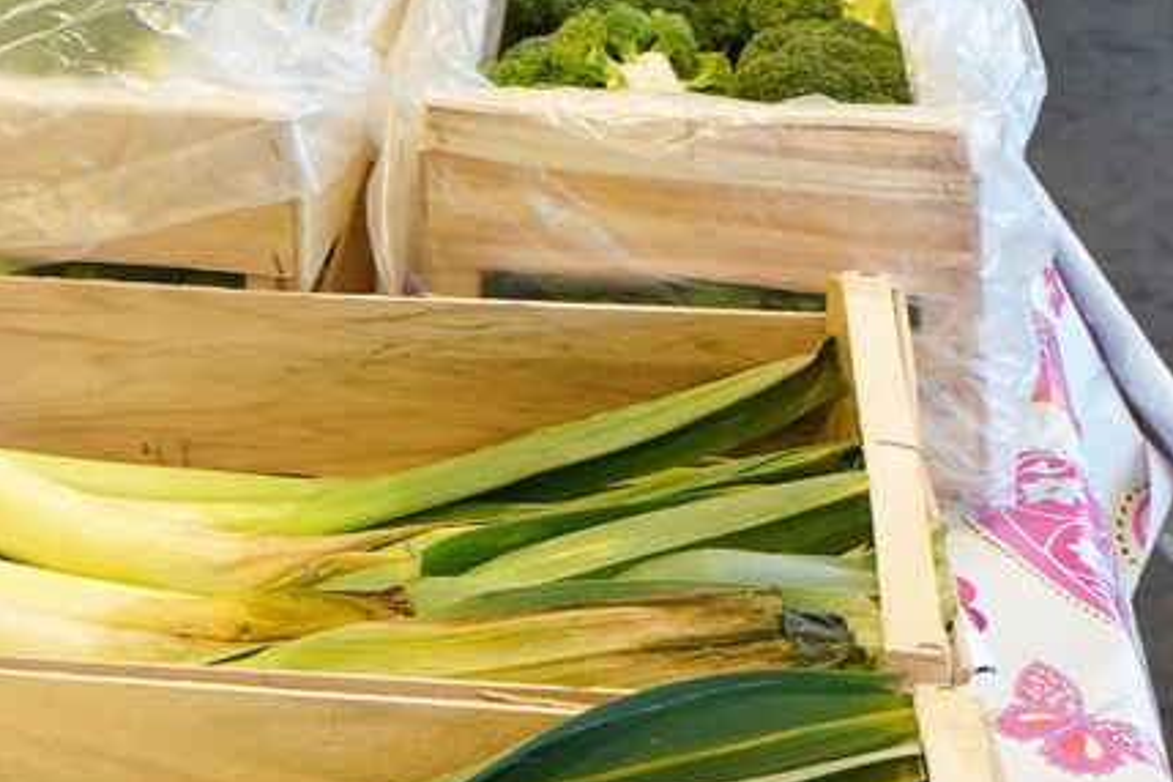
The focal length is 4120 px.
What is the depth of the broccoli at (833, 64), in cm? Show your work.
Opposite edges: (732, 66), (906, 70)
True size: about 10.3 cm
Size in the image = sqrt((906 - 732)^2 + (70 - 66)^2) = 174 px
Distance from the camera = focal length * true size / size in the image = 4120 * 10.3 / 174 = 243.9 cm
